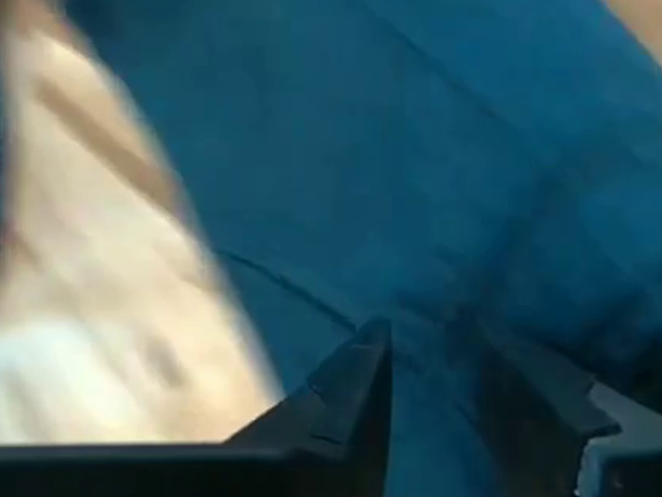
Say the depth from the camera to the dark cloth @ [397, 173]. I'd estimate 16.6 centimetres.
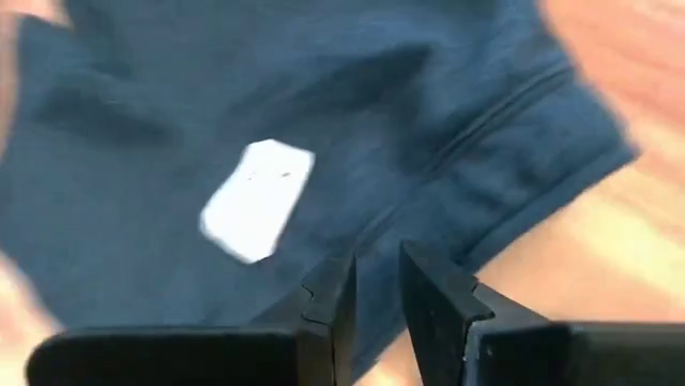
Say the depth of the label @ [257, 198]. I'd estimate 16.9 centimetres.
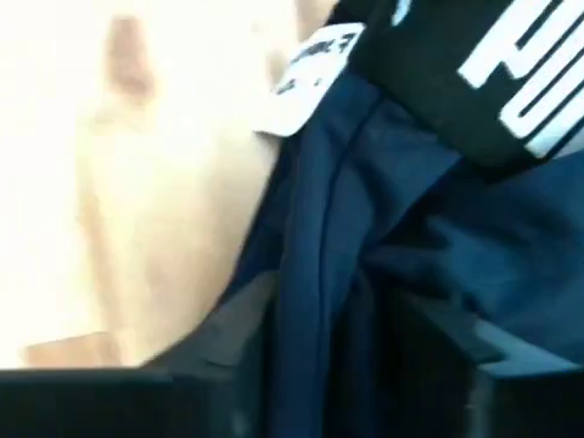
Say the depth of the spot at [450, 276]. I'd estimate 10.0 centimetres.
